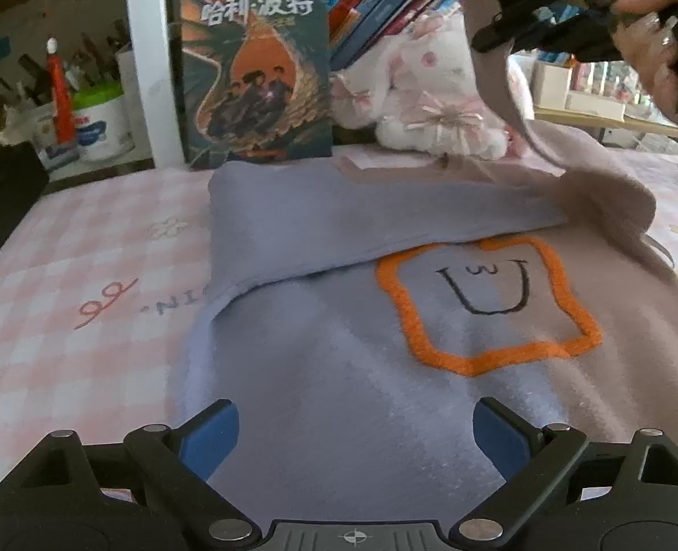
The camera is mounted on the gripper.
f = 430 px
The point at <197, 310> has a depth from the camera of 281 mm.
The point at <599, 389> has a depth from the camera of 209 mm.
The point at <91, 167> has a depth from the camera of 513 mm.
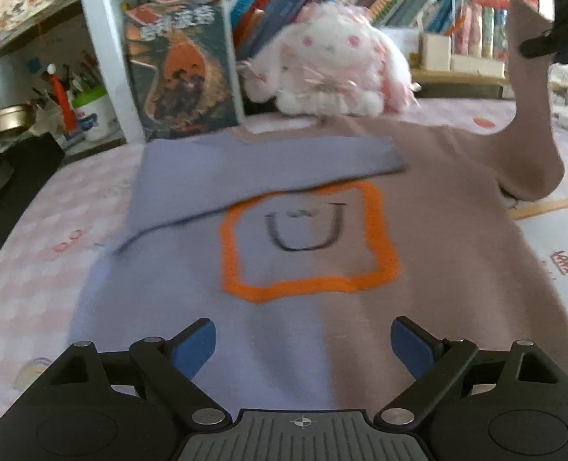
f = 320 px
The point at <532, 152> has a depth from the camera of 248 mm.
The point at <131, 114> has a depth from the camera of 477 mm.
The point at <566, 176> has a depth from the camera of 297 mm.
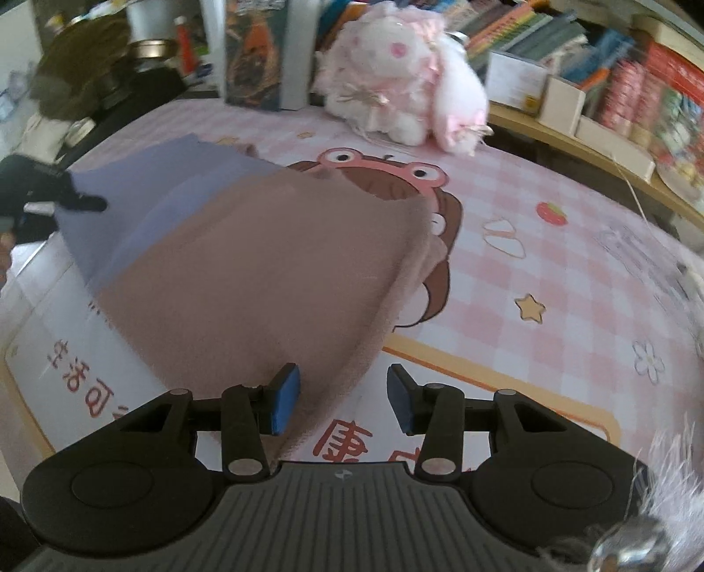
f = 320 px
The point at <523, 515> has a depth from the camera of 37 mm.
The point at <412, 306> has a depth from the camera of 213 mm.
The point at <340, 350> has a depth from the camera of 172 mm.
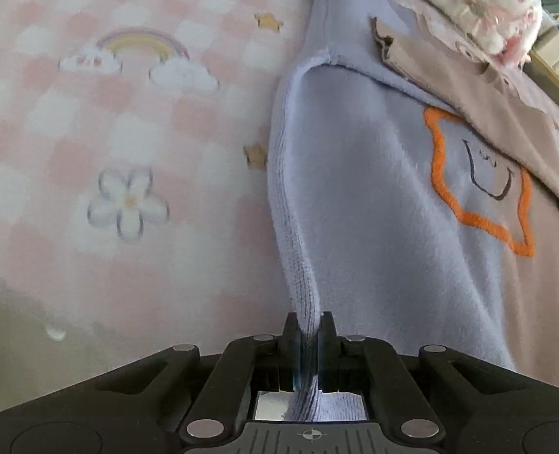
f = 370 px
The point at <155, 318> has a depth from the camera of 150 mm.
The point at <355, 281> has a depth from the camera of 178 mm.
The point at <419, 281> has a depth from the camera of 181 mm.
